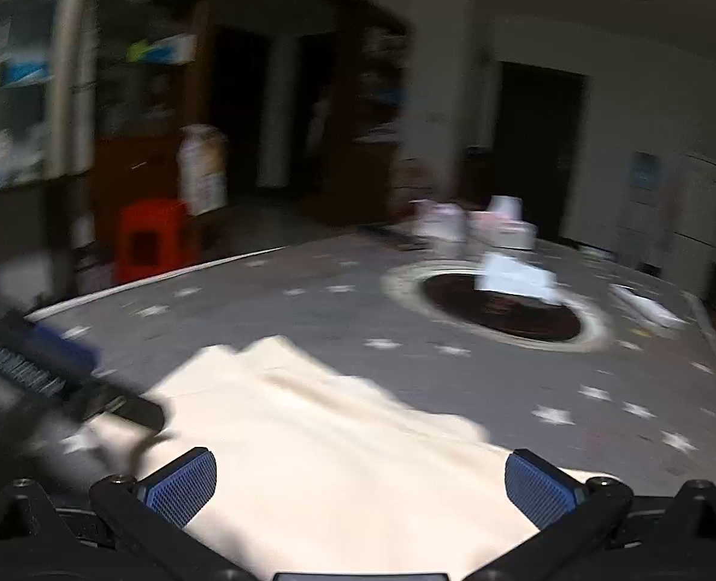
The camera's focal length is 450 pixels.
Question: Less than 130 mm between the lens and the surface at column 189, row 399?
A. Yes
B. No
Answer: B

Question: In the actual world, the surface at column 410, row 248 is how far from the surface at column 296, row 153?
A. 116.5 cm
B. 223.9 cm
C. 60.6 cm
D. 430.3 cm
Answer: D

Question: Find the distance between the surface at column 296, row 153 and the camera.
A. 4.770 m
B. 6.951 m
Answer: A

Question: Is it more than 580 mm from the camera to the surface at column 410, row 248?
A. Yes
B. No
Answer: A

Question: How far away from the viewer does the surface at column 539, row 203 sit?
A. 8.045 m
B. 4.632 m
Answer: B

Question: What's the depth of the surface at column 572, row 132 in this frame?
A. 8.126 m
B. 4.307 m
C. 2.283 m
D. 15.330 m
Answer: B

